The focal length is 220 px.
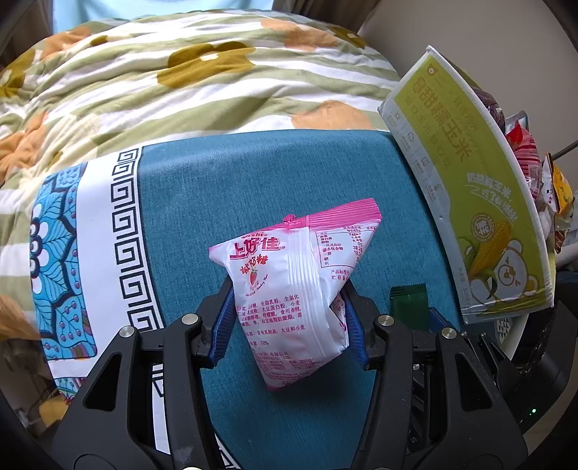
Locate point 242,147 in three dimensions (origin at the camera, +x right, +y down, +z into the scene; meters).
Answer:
(-0.042, -0.077, 0.183)

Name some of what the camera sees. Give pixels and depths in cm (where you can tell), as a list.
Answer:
- corn-print box [480,202]
- flowered quilt [180,79]: 38.4 cm
- teal cloth [230,202]: 16.3 cm

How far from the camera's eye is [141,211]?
13.9 centimetres

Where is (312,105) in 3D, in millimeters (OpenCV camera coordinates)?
(57, -311, 473)

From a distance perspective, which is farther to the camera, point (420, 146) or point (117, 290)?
point (420, 146)

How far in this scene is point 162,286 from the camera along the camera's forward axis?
0.13 m

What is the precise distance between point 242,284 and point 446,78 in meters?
0.26

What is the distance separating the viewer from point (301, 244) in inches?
3.89

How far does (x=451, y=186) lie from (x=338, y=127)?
0.36m

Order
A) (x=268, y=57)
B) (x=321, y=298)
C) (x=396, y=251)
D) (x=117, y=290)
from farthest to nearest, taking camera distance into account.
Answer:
1. (x=268, y=57)
2. (x=396, y=251)
3. (x=117, y=290)
4. (x=321, y=298)

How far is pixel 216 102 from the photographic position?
0.38 meters

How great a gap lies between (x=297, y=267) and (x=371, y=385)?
0.14 meters

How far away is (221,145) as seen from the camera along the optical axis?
18.1cm

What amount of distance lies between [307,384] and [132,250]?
0.16 meters

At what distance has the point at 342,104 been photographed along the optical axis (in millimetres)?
520

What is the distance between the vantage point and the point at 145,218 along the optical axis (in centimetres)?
13.8

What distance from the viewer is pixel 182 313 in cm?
12.8

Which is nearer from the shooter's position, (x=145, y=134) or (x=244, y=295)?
(x=244, y=295)
